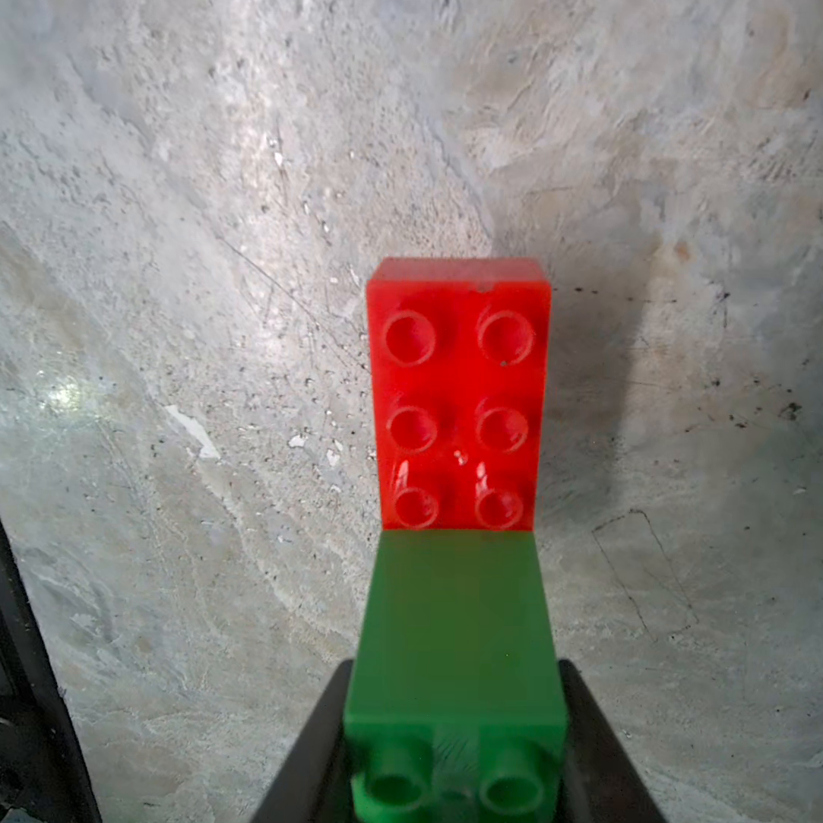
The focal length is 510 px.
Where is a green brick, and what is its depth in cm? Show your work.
Location: (454, 704)
Edges: (348, 694), (561, 694)
Apparent size = 561 - 348 = 213 px
True size ~ 3.2 cm
Depth = focal length * true size / apparent size = 510 * 3.2 / 213 = 7.7 cm
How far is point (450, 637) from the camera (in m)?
0.086
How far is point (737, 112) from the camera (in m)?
0.124
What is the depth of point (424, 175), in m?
0.137
